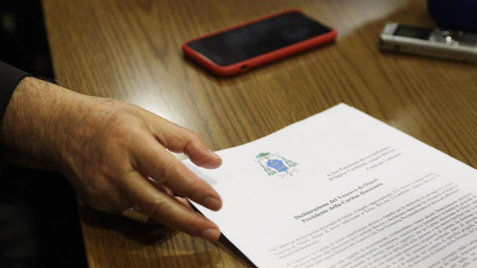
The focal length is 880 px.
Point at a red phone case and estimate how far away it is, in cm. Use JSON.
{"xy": [257, 58], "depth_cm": 79.5}
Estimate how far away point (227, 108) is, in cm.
75.3
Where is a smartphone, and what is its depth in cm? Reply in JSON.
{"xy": [257, 42], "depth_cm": 82.0}
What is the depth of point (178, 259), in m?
0.616
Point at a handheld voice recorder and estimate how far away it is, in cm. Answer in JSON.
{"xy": [431, 41], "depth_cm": 81.5}
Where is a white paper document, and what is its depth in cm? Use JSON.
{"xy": [403, 242], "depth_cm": 61.9}
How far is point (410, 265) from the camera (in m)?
0.603
